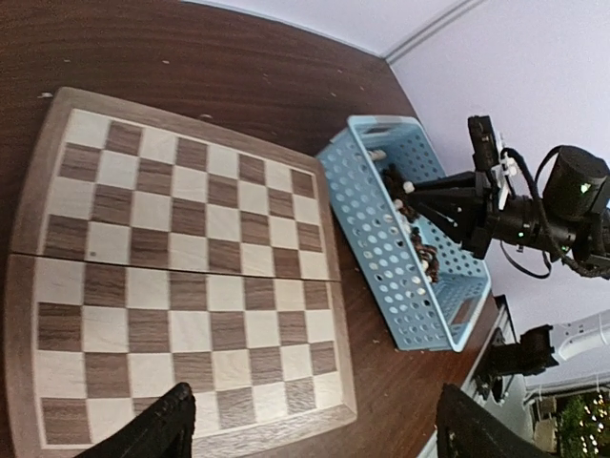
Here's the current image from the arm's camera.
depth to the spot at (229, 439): 20 cm
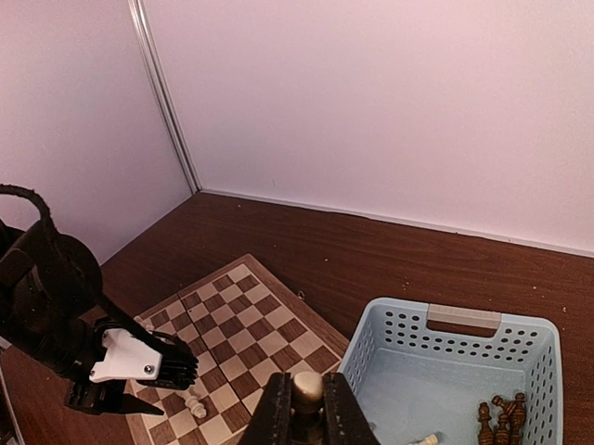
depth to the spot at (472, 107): 41 cm
